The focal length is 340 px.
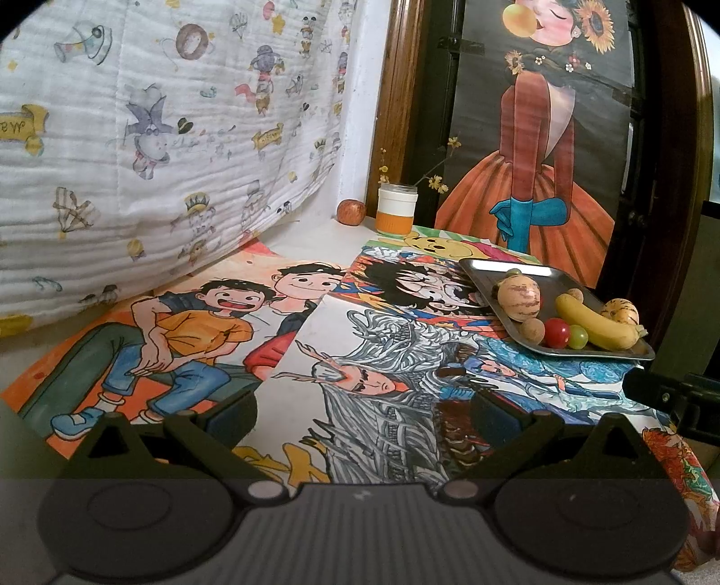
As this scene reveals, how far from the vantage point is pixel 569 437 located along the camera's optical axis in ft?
0.25

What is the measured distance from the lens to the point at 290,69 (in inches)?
13.06

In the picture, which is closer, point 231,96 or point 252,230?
point 231,96

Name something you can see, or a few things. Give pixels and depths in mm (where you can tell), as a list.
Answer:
- printed blanket (135, 135): 174 mm
- steel tray (484, 279)
- red apple (352, 212): 710 mm
- banana (594, 326): 300 mm

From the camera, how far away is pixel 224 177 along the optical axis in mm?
293

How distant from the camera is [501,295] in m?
0.35

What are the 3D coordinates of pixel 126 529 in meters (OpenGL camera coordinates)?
(-0.042, -0.039, -0.038)

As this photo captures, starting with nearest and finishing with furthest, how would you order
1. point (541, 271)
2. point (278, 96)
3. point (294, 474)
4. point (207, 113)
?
point (294, 474)
point (207, 113)
point (278, 96)
point (541, 271)

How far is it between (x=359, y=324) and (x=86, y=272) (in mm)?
220

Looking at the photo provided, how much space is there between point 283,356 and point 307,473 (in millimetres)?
108

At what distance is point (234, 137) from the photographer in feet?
0.94

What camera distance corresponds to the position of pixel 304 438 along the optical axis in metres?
0.15

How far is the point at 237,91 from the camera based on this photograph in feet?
0.86

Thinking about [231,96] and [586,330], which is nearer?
[231,96]

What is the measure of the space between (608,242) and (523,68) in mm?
617

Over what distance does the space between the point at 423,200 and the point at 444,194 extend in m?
0.07

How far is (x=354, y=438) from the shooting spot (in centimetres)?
16.0

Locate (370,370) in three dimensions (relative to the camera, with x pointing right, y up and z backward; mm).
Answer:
(5, -41, -228)
